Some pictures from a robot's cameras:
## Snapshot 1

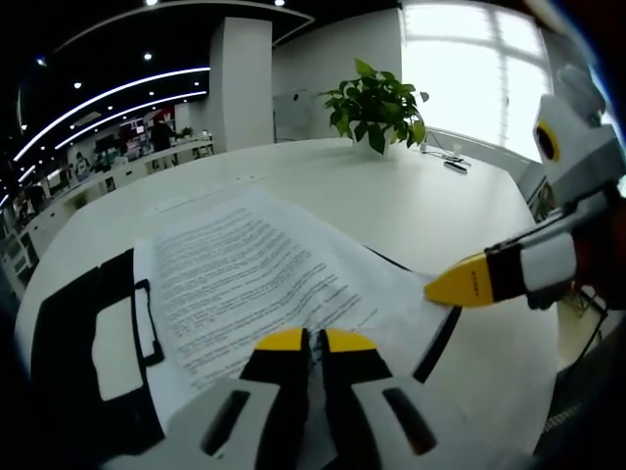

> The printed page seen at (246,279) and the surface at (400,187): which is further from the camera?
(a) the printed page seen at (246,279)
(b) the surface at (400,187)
b
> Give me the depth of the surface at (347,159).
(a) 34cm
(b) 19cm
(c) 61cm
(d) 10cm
c
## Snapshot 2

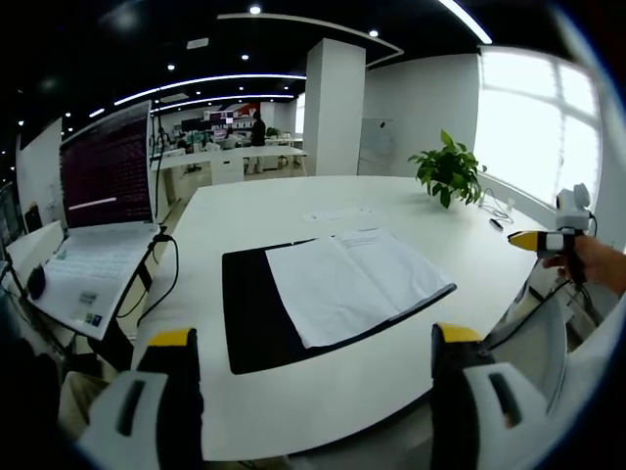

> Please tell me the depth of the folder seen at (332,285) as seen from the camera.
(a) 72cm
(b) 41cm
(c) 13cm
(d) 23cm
b
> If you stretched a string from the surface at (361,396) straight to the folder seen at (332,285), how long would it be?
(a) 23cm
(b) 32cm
a
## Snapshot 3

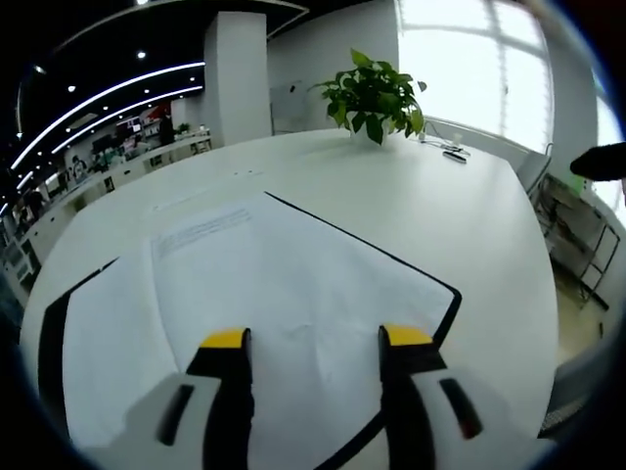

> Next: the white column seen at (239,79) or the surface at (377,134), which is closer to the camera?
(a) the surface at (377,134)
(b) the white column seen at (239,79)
a
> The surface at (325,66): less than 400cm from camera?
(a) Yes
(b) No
a
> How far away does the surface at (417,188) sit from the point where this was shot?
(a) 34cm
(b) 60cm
a
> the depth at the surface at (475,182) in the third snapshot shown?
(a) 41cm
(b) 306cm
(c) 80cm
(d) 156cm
a
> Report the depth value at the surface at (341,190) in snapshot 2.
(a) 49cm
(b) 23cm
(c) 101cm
c
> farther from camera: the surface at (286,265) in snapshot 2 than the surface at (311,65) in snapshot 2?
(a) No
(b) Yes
a
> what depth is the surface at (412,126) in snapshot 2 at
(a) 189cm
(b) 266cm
b
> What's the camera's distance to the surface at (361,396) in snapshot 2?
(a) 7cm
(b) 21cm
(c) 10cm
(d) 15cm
b
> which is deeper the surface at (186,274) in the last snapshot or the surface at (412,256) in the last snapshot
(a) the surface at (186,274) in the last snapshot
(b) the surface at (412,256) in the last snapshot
b
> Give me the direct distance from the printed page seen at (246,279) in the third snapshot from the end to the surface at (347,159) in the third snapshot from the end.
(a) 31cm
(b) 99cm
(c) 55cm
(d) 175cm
c
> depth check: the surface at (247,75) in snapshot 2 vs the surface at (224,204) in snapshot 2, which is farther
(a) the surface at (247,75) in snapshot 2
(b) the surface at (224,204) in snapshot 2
a
